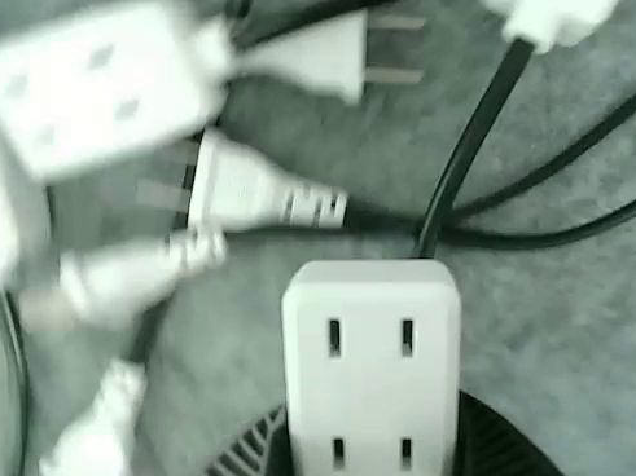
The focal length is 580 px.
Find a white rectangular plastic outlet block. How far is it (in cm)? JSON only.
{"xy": [372, 326], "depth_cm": 9.8}
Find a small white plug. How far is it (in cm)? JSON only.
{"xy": [106, 285], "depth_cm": 14.1}
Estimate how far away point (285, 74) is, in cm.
13.9
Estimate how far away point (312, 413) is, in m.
0.10
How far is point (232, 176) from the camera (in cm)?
14.7
